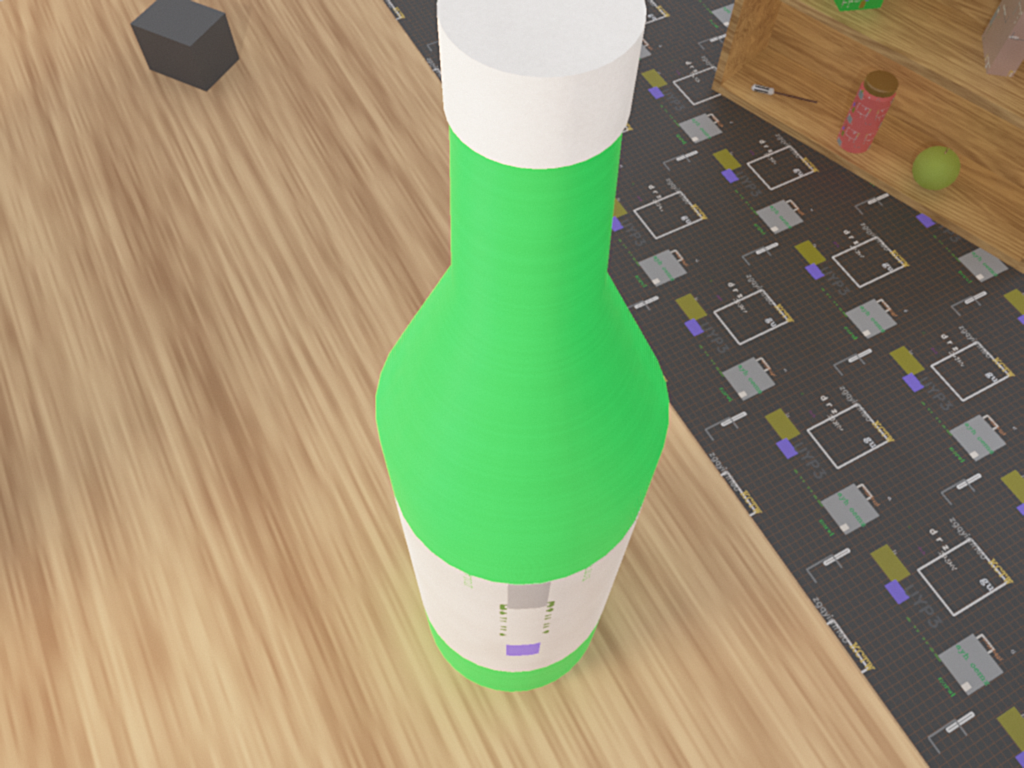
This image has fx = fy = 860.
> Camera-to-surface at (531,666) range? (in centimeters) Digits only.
32.4
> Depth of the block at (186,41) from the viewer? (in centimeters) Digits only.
51.9
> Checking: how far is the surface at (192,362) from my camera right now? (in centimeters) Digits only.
44.4
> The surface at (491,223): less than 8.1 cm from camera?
No
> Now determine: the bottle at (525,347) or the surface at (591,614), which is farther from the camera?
surface at (591,614)
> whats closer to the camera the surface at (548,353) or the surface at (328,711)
surface at (548,353)
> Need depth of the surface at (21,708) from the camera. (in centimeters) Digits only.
35.8
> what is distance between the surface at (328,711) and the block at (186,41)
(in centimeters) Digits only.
39.8
